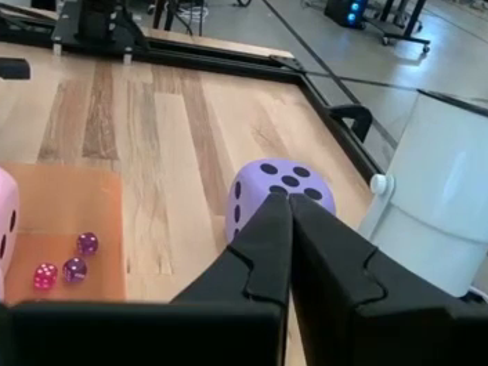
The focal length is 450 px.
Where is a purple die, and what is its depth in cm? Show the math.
Position in the image: (267, 176)
Opposite edges: (227, 204), (322, 180)
Span in the image = sqrt((322 - 227)**2 + (204 - 180)**2) = 98 px
Physical span ~ 9.2 cm
Depth = focal length * physical span / span in the image = 450 * 9.2 / 98 = 42.2 cm
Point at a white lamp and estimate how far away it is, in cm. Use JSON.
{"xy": [452, 187], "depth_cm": 33.9}
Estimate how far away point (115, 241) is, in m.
0.38
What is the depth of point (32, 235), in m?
0.38
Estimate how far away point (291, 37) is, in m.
4.01
